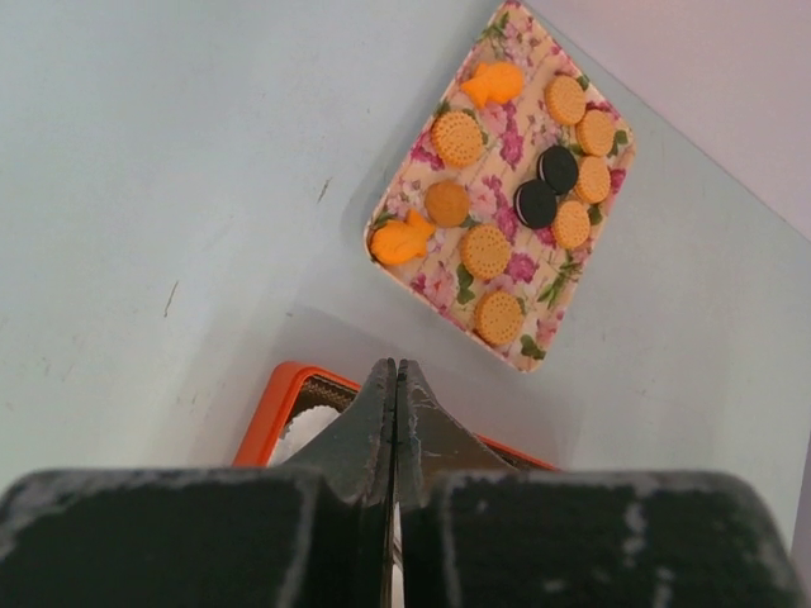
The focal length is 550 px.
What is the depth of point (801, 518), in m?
0.790
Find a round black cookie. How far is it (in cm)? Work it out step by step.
Location: (536, 196)
Opposite edges: (535, 180), (535, 228)
Apparent span = 228 − 180 = 48 px
Real span ≈ 4.5 cm
Depth = focal length × real span ÷ apparent span = 550 × 4.5 ÷ 48 = 51.6 cm
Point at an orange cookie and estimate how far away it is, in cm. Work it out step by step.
Location: (454, 132)
Opposite edges: (444, 112), (470, 163)
Apparent span = √((470 − 444)² + (163 − 112)²) = 57 px
Real span ≈ 4.8 cm
Depth = focal length × real span ÷ apparent span = 550 × 4.8 ÷ 57 = 46.3 cm
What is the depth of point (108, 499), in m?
0.033
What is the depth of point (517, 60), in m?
0.513
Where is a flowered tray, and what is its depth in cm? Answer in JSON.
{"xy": [521, 132], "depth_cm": 51.4}
